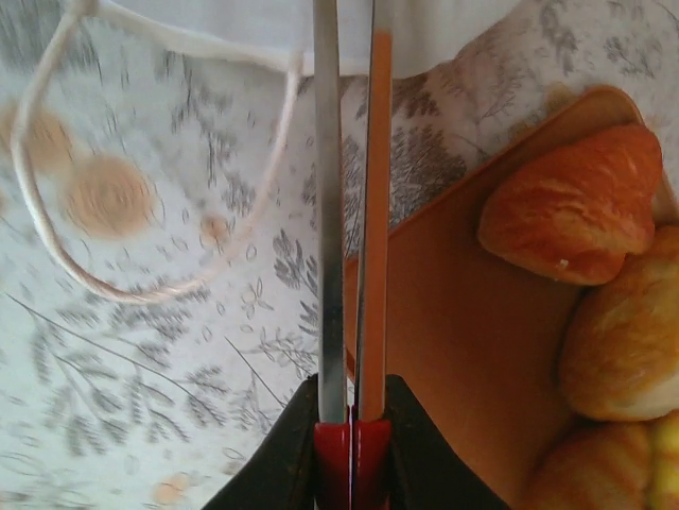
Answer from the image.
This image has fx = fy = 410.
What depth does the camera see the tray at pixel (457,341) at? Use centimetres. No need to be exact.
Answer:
26
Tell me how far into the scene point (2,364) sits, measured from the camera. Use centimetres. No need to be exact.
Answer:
19
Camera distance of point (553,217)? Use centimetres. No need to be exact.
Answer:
24
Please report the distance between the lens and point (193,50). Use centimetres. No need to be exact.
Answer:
21
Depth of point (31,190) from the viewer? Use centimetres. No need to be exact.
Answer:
19
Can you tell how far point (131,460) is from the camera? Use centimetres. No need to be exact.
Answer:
21
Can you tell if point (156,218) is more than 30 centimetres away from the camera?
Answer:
no
